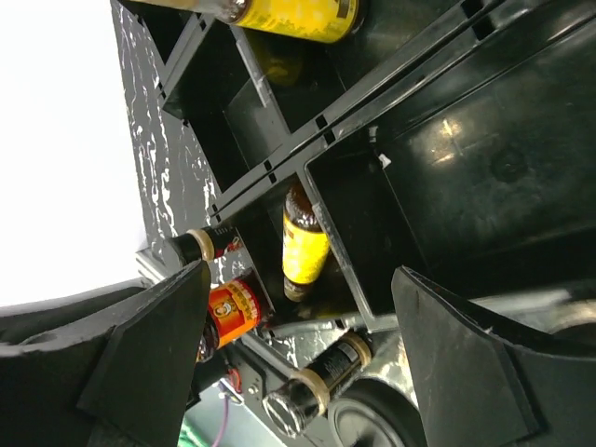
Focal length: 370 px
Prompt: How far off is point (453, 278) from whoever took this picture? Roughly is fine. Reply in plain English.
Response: Approximately 23 cm.

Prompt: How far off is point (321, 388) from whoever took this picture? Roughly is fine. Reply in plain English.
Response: Approximately 30 cm.

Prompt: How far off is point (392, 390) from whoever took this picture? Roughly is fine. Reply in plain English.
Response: Approximately 22 cm.

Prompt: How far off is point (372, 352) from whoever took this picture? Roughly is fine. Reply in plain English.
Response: Approximately 35 cm.

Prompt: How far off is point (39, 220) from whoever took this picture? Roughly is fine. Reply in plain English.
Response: Approximately 60 cm.

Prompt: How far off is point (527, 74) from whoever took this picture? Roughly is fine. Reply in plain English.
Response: Approximately 20 cm.

